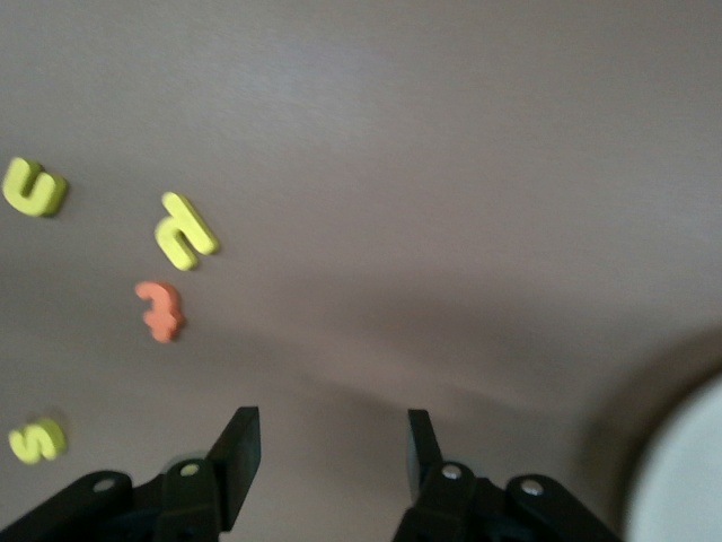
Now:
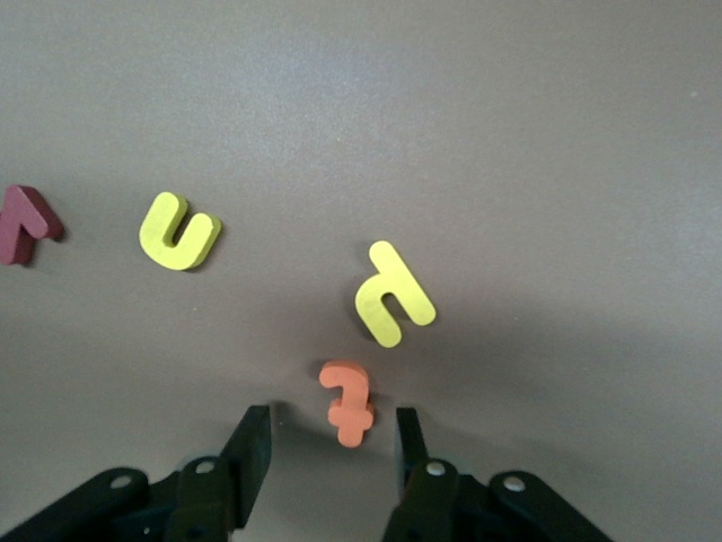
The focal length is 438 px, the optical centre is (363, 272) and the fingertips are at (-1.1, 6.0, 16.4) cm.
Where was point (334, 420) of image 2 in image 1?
[148, 322]
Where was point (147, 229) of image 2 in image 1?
[6, 184]
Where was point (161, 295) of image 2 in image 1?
[24, 233]
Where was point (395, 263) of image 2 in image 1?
[180, 208]
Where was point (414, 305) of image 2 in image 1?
[198, 240]
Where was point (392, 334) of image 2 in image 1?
[184, 261]
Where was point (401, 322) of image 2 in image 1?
[191, 252]
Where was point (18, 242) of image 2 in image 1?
out of view
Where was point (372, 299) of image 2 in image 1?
[166, 235]
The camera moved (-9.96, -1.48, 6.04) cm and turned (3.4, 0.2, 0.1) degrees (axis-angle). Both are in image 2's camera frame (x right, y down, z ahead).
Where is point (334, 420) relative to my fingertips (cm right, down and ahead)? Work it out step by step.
Match in image 1: (148, 322)
Lens distortion: small
Corrected for the turn = (148, 322) rotated by (-3.4, -0.2, -0.1) degrees = (144, 349)
Parallax in x = 144 - 334 = -190 px
Pixels from centre = 144 - 363 = -219 px
Depth = (focal length · move right - pixels from centre · move ahead) / parallax = (438 · (-9.96) - (-219) · 6.04) / (-190) = (-4362.48 - (-1322.76)) / (-190) = -3039.72 / (-190) = 16.0 cm
Right of the camera = (x - centre x) · depth / focal length = (334 - 363) · 16.0 / 438 = -1.1 cm
Down from the camera = (y - centre y) · depth / focal length = (420 - 272) · 16.0 / 438 = 5.4 cm
Offset = (right, down, depth) - fingertips = (-1.1, 5.4, 16.0) - (-1.1, 6.0, 16.4) = (0.0, -0.6, -0.4) cm
Would closing now pinch that exact spot? yes
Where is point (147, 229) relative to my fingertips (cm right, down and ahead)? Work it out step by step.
Match in image 1: (6, 184)
Lens distortion: small
Corrected for the turn = (6, 184) rotated by (-3.4, -0.2, -0.1) degrees = (7, 211)
Parallax in x = 7 - 147 = -140 px
Pixels from centre = 7 - 363 = -356 px
Depth = (focal length · move right - pixels from centre · move ahead) / parallax = (438 · (-9.96) - (-356) · 6.04) / (-140) = (-4362.48 - (-2150.24)) / (-140) = -2212.24 / (-140) = 15.8 cm
Right of the camera = (x - centre x) · depth / focal length = (147 - 363) · 15.8 / 438 = -7.8 cm
Down from the camera = (y - centre y) · depth / focal length = (229 - 272) · 15.8 / 438 = -1.6 cm
Offset = (right, down, depth) - fingertips = (-7.8, -1.6, 15.8) - (-1.1, 6.0, 16.4) = (-6.7, -7.6, -0.6) cm
Would closing now pinch that exact spot? no
